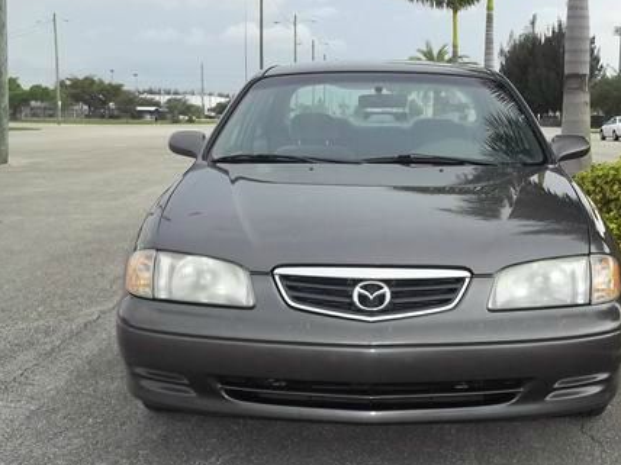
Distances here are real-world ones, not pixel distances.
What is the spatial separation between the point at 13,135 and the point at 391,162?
111ft

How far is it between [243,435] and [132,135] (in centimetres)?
3479

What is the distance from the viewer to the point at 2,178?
14225 millimetres

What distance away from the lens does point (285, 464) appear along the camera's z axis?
9.85ft

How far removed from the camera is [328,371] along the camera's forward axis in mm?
2559

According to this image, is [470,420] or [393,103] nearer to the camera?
[470,420]

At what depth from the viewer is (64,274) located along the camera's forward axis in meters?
6.41

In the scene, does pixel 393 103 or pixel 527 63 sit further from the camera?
pixel 527 63

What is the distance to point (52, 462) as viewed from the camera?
3.07m

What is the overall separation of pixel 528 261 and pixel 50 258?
5275 millimetres

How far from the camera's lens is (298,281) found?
268 cm

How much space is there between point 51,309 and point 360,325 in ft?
10.9

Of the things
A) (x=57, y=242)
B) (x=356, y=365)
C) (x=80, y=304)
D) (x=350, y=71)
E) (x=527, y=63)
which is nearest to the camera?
(x=356, y=365)

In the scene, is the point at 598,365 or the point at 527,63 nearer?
the point at 598,365

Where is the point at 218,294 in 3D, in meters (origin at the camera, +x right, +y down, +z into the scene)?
(-0.31, 0.21, 2.74)

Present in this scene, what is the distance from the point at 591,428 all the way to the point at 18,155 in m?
19.2

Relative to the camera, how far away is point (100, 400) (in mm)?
3692

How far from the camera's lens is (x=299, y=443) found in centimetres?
317

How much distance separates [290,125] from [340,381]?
186 cm

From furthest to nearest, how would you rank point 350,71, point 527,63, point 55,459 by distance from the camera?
point 527,63 → point 350,71 → point 55,459

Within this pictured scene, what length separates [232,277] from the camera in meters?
2.74

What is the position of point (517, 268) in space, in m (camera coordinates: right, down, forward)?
(0.70, 0.12, 2.68)

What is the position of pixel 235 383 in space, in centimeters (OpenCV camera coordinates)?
(-25, 50, 271)
